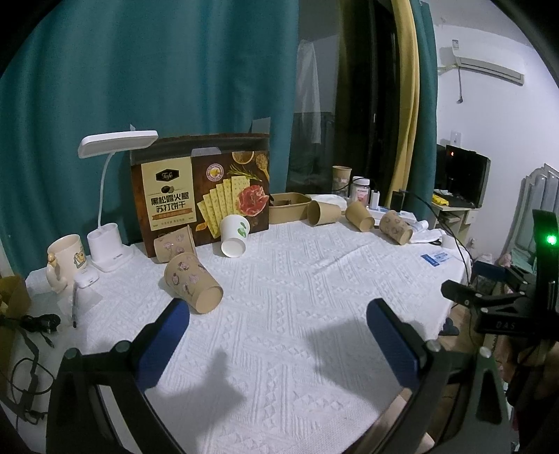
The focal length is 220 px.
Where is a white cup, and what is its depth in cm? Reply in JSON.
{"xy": [233, 227], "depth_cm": 47.1}
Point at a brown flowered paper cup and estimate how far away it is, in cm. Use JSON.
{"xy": [187, 276], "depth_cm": 30.7}
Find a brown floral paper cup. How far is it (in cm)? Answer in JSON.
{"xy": [179, 241], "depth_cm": 41.8}
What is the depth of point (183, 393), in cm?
18.9
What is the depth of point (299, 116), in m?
1.379
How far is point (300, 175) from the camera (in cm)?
150.2
